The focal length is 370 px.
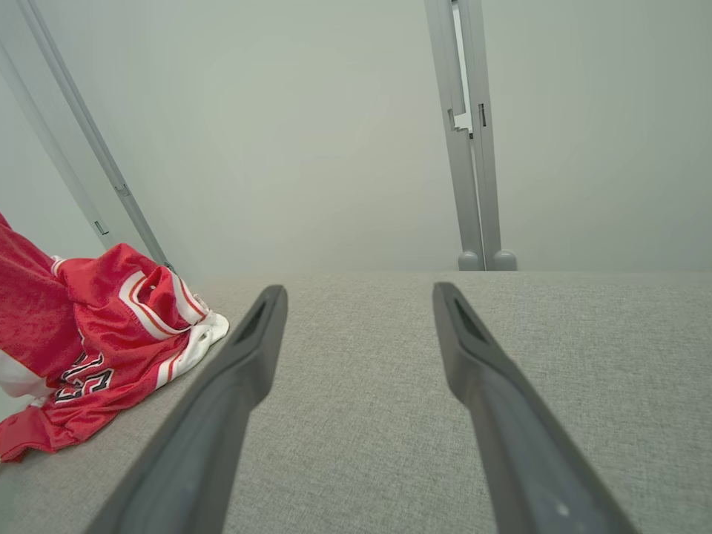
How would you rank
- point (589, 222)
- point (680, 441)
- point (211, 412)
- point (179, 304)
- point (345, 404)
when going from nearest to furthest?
point (211, 412) < point (680, 441) < point (345, 404) < point (179, 304) < point (589, 222)

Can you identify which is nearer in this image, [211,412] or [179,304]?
[211,412]

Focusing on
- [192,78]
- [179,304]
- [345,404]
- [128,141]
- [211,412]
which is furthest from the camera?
[128,141]

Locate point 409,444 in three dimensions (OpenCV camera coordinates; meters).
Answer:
(0.034, 0.113, 0.235)

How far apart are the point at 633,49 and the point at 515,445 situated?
2.028ft

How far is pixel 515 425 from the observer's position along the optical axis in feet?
0.234

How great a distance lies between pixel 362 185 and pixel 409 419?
0.583 meters

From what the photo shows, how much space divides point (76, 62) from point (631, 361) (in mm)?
1383

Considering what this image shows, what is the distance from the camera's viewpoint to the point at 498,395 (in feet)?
0.253

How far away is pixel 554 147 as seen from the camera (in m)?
0.575

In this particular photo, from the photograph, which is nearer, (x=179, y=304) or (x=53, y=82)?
(x=179, y=304)

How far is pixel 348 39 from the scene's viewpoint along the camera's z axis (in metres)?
0.633

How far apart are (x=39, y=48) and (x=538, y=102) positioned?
1.160 m

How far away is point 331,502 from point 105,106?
4.042 ft

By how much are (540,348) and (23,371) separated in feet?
1.473

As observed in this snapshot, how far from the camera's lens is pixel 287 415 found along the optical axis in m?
0.283

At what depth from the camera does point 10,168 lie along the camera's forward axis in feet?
2.393

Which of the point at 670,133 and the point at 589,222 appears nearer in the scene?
the point at 670,133

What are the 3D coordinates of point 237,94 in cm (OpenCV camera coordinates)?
(-26.2, -38.2, 79.5)

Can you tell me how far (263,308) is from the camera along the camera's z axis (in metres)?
0.098

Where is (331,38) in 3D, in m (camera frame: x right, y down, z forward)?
(-0.043, -0.409, 0.645)

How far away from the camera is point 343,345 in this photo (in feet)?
1.123

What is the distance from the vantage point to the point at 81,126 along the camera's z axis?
0.934 metres
